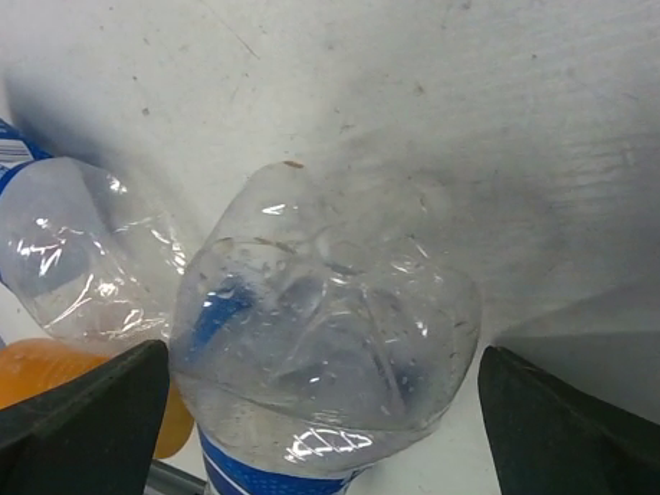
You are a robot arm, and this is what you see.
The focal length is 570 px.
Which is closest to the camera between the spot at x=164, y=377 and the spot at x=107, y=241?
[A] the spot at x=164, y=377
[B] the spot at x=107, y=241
A

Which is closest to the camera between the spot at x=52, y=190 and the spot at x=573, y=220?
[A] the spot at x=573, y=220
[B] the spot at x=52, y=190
A

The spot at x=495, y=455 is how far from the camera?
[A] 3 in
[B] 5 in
B

